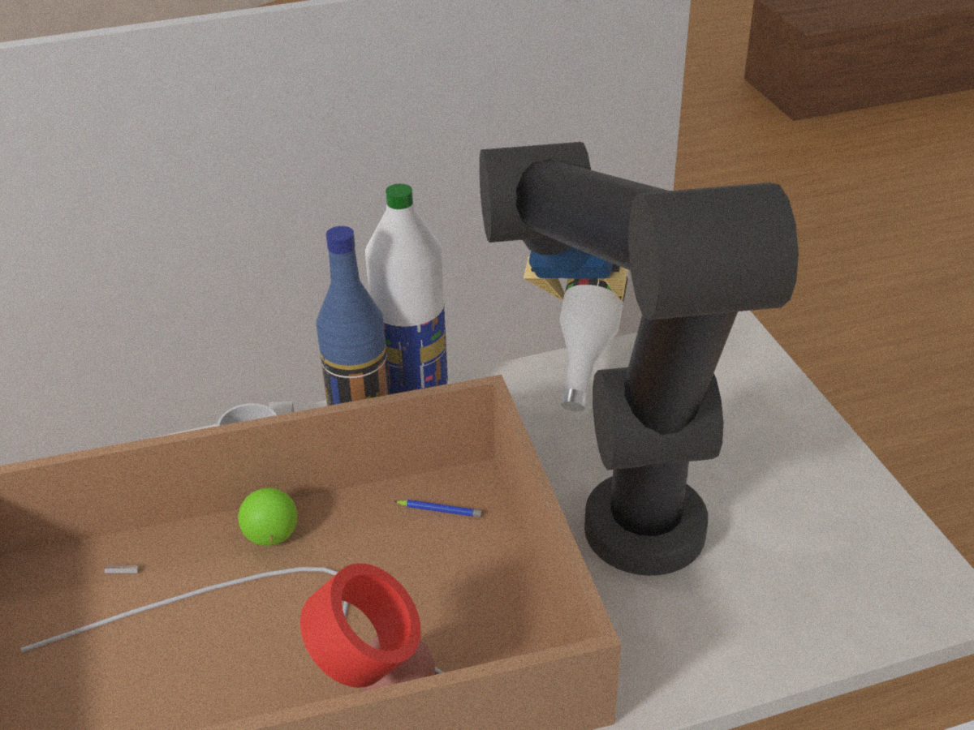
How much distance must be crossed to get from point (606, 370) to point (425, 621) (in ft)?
1.05

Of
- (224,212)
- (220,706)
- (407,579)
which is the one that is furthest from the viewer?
(224,212)

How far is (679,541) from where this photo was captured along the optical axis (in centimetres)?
125.9

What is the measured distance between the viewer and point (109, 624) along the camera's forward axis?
1.23 metres

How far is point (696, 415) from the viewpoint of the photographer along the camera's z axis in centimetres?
116.2

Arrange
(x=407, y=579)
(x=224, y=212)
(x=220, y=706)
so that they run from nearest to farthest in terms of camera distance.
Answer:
(x=220, y=706) < (x=407, y=579) < (x=224, y=212)

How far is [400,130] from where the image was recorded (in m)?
1.62

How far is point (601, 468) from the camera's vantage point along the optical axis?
140.0cm

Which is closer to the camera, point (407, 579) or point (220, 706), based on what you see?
point (220, 706)

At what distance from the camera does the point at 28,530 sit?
50.88 inches

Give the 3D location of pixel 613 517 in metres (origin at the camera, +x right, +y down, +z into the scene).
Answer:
(0.138, 0.168, 1.288)

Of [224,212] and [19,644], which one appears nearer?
[19,644]

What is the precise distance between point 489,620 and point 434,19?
792 millimetres

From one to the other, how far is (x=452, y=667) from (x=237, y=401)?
0.77 m

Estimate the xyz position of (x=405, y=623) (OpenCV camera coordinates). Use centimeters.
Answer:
(-7.5, 23.7, 107.7)

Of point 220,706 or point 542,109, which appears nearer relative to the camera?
point 220,706

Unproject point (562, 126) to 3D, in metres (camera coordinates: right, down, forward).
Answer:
(0.110, -0.346, 1.702)

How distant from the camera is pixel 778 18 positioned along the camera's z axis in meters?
3.62

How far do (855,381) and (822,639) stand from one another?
5.154ft

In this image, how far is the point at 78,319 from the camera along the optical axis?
164.2 centimetres

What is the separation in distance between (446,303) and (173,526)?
63.9 centimetres

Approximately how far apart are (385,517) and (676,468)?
0.34m

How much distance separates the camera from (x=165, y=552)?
51.28 inches
